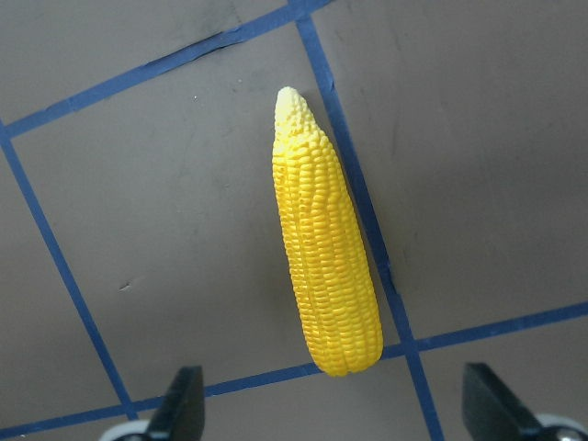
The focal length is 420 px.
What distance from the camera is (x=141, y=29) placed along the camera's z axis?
282 mm

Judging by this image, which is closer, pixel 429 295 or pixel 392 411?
pixel 429 295

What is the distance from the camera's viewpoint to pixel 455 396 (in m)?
0.31

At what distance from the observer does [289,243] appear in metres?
0.26

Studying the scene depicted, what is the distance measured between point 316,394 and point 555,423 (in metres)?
0.17

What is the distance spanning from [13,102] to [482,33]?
32.3 cm

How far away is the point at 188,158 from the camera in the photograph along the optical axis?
0.30m

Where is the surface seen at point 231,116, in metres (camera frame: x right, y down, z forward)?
(-0.044, -0.070, 0.286)

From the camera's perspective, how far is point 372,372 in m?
0.32

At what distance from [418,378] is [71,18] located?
351mm

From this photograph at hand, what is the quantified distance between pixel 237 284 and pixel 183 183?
84 millimetres

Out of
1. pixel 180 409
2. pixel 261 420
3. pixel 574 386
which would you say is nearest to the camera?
pixel 180 409

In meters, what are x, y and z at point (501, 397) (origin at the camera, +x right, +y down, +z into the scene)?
(0.058, 0.050, 0.120)

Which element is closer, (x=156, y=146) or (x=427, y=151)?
(x=427, y=151)

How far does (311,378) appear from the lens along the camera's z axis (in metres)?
0.33

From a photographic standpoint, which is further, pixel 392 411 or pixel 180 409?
pixel 392 411

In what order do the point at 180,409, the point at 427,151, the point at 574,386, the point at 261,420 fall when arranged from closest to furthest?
the point at 180,409 < the point at 427,151 < the point at 574,386 < the point at 261,420

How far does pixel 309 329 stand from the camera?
0.897 ft

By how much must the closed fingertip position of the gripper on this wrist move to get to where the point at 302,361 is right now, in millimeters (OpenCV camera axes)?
(-8, 49, 162)

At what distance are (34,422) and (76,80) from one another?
0.30 meters

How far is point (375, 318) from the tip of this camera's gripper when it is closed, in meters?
0.12

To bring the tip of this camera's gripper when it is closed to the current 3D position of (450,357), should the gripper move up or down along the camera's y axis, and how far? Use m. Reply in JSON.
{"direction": "down", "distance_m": 0.040}

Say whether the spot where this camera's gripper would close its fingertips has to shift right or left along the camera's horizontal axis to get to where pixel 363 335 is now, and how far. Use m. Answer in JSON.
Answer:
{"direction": "right", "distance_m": 0.029}

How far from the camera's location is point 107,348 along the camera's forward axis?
348 millimetres

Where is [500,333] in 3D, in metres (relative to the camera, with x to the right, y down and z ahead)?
(0.140, 0.079, 0.294)

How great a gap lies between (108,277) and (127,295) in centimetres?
2.0

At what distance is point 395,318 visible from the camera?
30.3 cm
